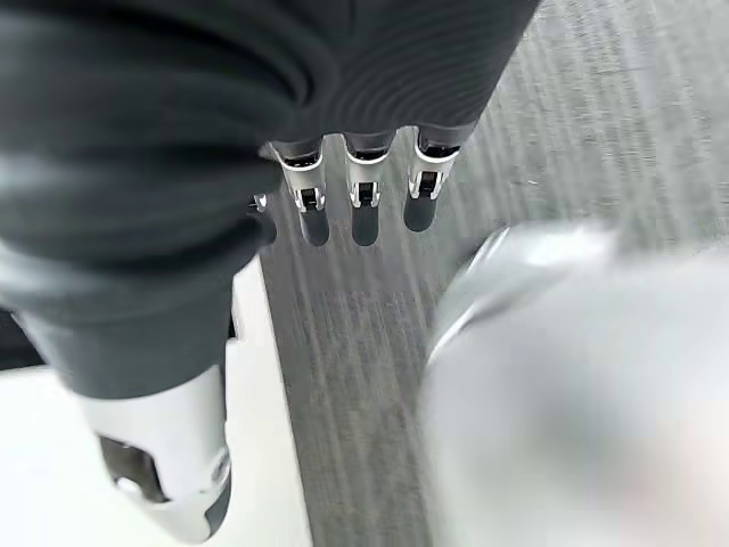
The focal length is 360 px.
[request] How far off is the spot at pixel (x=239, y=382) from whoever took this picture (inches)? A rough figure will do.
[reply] around 26 inches
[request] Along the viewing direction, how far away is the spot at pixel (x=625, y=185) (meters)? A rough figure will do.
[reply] around 0.57 meters
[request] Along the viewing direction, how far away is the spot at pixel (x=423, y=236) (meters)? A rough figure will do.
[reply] around 0.67 meters
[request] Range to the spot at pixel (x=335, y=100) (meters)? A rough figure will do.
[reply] around 0.07 meters
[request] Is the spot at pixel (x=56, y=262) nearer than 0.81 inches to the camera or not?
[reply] no
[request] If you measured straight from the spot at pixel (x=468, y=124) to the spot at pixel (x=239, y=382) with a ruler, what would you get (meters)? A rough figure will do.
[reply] around 0.64 meters
